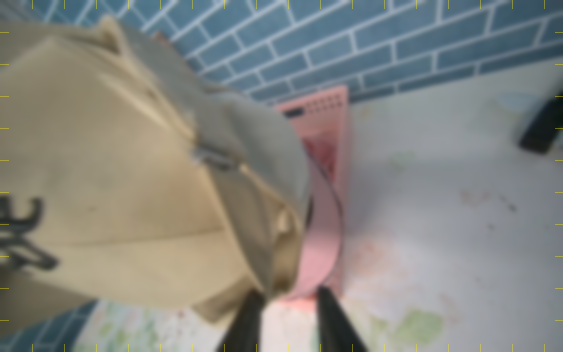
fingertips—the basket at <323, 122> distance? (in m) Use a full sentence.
The distance from the fingertips to the basket at <323, 122> is 0.390 m.
